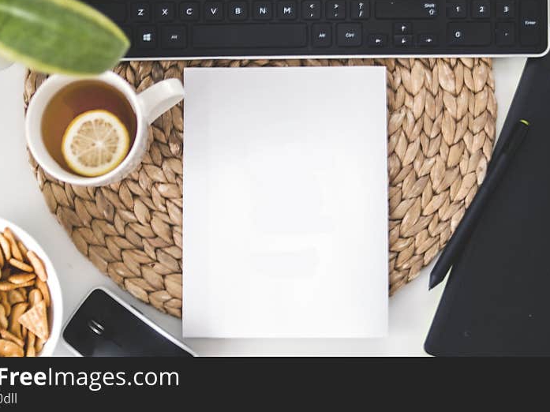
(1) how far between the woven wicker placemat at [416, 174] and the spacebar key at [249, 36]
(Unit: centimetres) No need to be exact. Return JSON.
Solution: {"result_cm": 17}
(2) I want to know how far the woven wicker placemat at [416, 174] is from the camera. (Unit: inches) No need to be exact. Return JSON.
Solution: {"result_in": 30}
